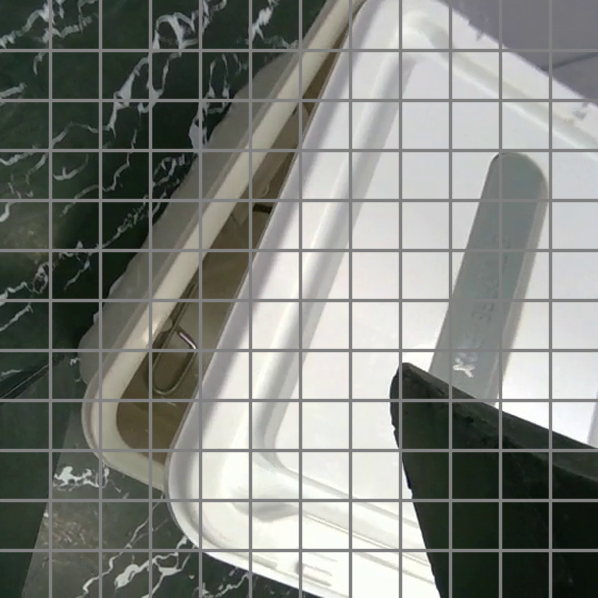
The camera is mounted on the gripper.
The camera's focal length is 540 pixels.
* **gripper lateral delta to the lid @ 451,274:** right: 0.10 meters
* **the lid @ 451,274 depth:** 0.25 meters
